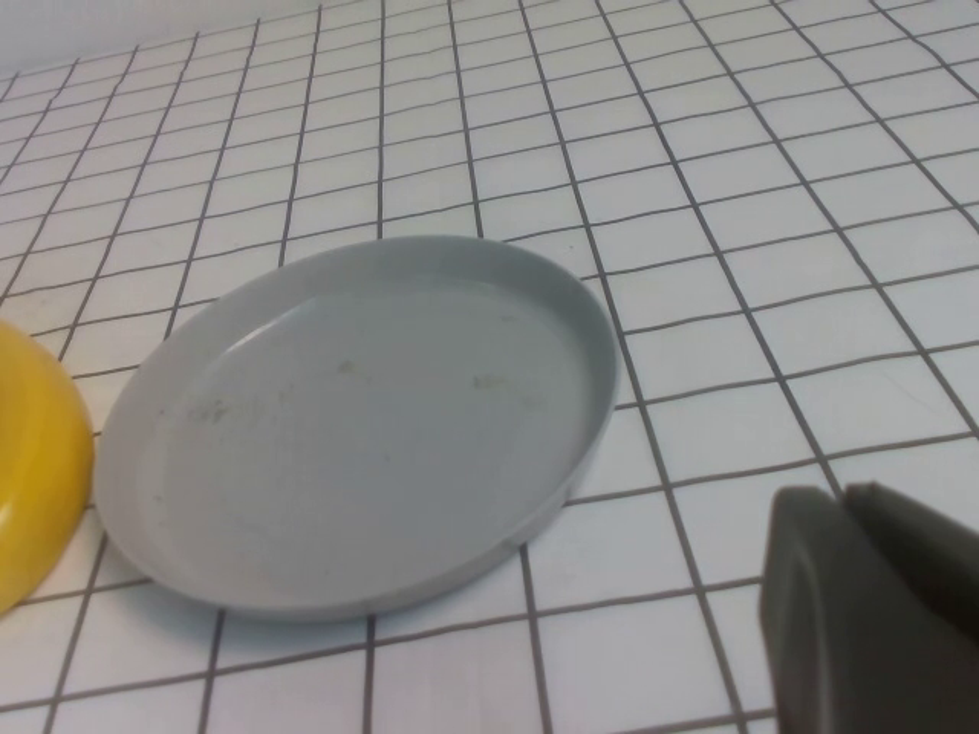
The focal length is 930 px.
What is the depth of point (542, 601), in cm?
27.4
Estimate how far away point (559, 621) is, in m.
0.268
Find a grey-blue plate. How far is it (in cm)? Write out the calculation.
Pixel: (361, 419)
Endpoints: (96, 497), (617, 367)
Apparent size = √((617 - 96)² + (497 - 367)²) = 537 px
Real size ≈ 18.5 cm
Depth = focal length × real size / apparent size = 930 × 18.5 / 537 = 32.0 cm
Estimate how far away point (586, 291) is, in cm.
35.4
